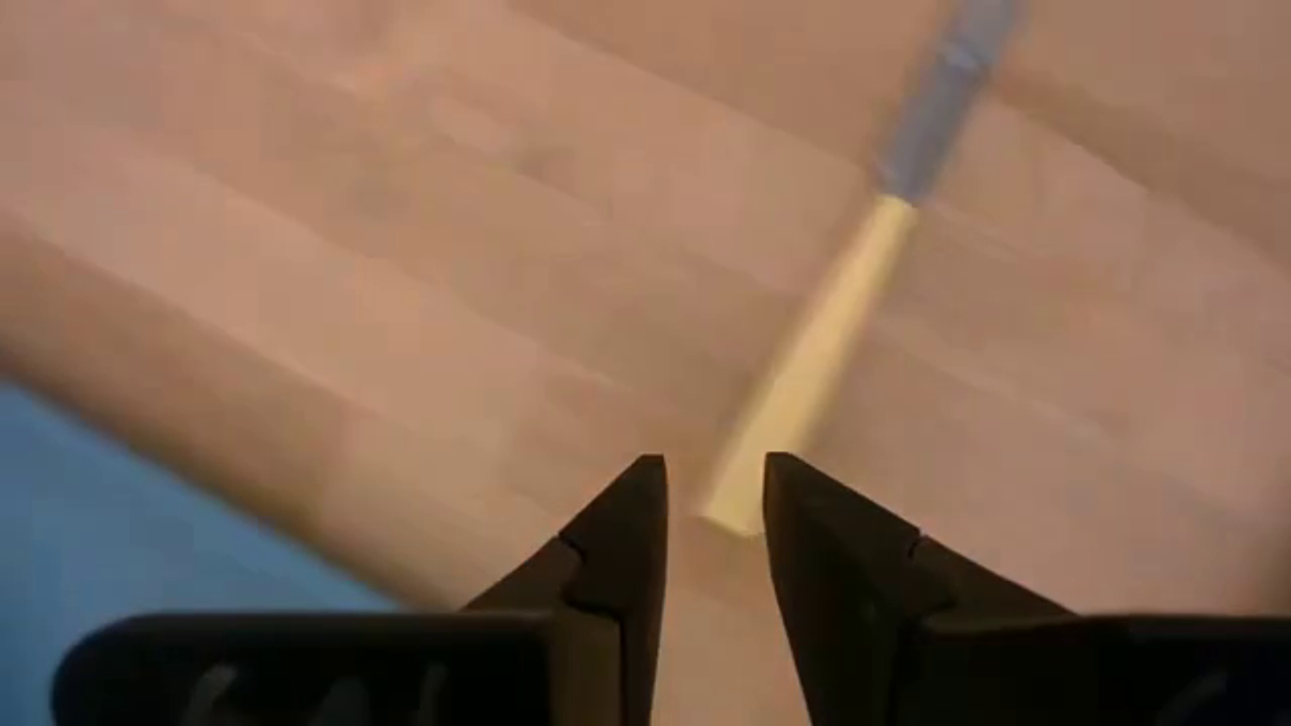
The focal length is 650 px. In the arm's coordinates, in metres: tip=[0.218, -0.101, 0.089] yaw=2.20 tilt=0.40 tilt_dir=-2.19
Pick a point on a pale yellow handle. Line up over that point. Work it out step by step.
Pale yellow handle: at (819, 353)
Where the gripper would land: (724, 430)
Gap right in the picture ≈ 0.029 m
Gap up in the picture ≈ 0.025 m
Picture right, in the arm's axes = (cos(yaw), sin(yaw)) = (cos(2.20), sin(2.20)) = (-0.589, 0.808)
Picture up, in the arm's axes = (-sin(yaw), cos(yaw)) = (-0.808, -0.589)
Move = gap right × picture right + gap up × picture up = 0.029 × (-0.589, 0.808) + 0.025 × (-0.808, -0.589) = (-0.037, 0.009) m
Target = tip + move = (0.218, -0.101) + (-0.037, 0.009) = (0.181, -0.092) m
Length of the move = √((-0.037)² + 0.009²) = 0.038 m
Already lined up (within 0.02 m)? 0.038 ≥ 0.02, so no
